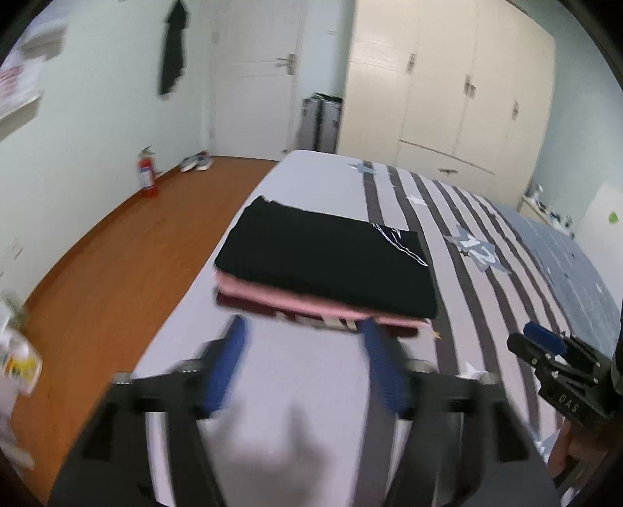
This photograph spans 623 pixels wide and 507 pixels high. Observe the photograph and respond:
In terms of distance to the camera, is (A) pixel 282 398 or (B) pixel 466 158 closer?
(A) pixel 282 398

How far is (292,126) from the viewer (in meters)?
1.840

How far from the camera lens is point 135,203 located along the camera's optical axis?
54.32 inches

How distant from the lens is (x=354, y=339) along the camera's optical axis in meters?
0.303

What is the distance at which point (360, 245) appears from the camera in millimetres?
332

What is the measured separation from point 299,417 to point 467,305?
0.351 meters

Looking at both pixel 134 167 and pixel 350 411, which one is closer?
pixel 350 411

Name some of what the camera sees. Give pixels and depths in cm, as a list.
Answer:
- cream wardrobe (448,86): 99.3 cm
- black garment (327,261): 30.0 cm
- red fire extinguisher (147,174): 133.7 cm
- striped bed (312,390): 24.4 cm
- suitcase (321,125): 144.0 cm

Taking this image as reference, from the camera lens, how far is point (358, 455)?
0.597 ft

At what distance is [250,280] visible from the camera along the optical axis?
0.286 meters

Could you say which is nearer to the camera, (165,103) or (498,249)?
(498,249)

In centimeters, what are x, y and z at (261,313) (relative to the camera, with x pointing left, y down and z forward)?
(6.1, 8.2, 32.1)

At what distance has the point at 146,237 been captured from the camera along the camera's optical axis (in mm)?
1127

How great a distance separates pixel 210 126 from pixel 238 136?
1.063ft

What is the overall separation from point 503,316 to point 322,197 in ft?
1.689

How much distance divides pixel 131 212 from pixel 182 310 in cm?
145.1

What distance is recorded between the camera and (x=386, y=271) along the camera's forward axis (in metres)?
0.306

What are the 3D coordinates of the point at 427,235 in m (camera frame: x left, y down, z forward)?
(-0.298, -0.045, 0.527)
